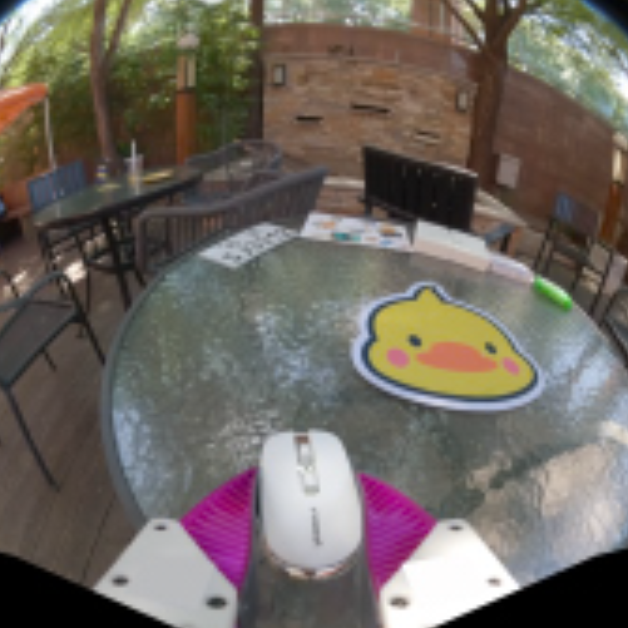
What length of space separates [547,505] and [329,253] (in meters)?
0.476

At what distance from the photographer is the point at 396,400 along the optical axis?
29.4cm

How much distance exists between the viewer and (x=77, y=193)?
1.178 meters

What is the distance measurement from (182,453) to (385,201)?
1194mm

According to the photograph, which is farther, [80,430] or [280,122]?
[280,122]

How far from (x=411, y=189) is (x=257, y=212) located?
585 mm

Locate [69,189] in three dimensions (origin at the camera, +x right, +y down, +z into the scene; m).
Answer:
(-1.714, -0.957, 1.719)

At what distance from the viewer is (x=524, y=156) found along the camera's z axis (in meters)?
3.437

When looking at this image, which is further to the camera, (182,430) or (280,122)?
(280,122)

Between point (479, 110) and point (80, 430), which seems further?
point (479, 110)

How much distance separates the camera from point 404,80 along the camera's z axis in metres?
3.108

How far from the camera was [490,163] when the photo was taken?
352.4cm

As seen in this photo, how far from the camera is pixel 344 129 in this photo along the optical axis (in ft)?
11.880

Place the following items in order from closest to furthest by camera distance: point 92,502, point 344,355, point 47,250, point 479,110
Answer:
point 344,355, point 92,502, point 47,250, point 479,110

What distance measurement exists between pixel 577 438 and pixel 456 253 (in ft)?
1.320

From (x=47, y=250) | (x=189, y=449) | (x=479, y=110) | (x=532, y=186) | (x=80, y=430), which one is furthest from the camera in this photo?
(x=532, y=186)

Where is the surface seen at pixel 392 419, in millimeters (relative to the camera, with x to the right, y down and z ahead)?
(71, 92, 276)

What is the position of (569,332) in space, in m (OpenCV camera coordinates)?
(0.433, 0.016, 0.428)

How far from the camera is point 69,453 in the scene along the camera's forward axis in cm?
88.6

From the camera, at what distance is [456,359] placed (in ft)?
1.142

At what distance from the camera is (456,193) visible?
951mm

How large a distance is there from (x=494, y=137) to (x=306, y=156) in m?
2.561

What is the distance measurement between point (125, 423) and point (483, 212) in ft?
8.707
